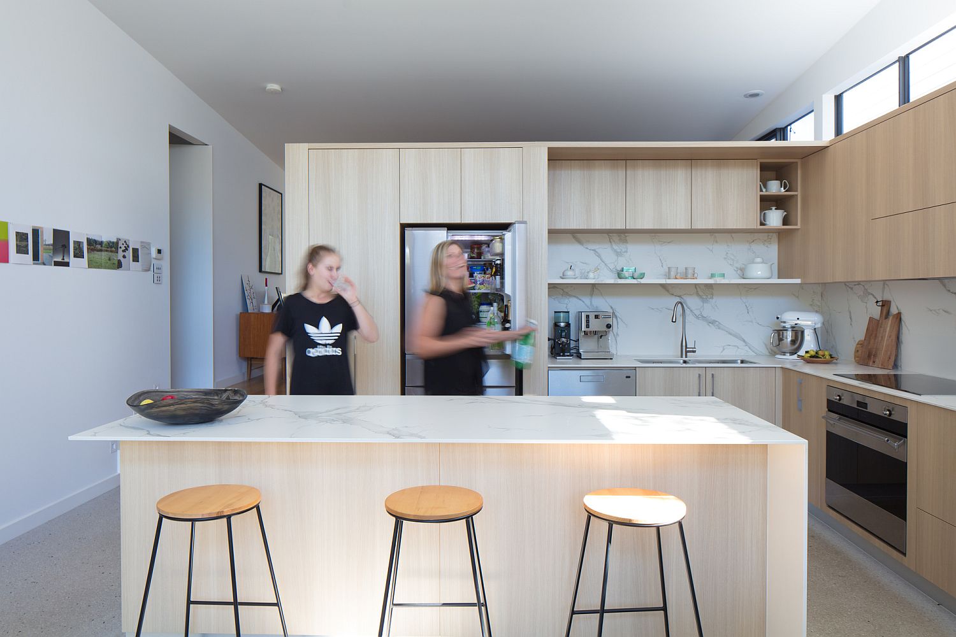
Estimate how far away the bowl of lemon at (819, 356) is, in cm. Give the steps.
Edge pixels: (798, 356), (836, 358)
Real size ≈ 26.5 cm
Size in the image = √((836 - 798)² + (358 - 356)²) = 38 px
Focal length ≈ 570 px
Depth = focal length × real size / size in the image = 570 × 26.5 / 38 = 397.5 cm
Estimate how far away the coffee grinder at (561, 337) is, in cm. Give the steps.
Edge pixels: (559, 310), (562, 358)
Real size ≈ 36.7 cm
Size in the image = √((562 - 559)² + (358 - 310)²) = 48 px
Depth = focal length × real size / size in the image = 570 × 36.7 / 48 = 435.8 cm
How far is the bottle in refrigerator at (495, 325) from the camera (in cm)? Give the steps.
Edge pixels: (492, 302), (495, 353)
Real size ≈ 34.3 cm
Size in the image = √((495 - 492)² + (353 - 302)²) = 51 px
Depth = focal length × real size / size in the image = 570 × 34.3 / 51 = 383.4 cm
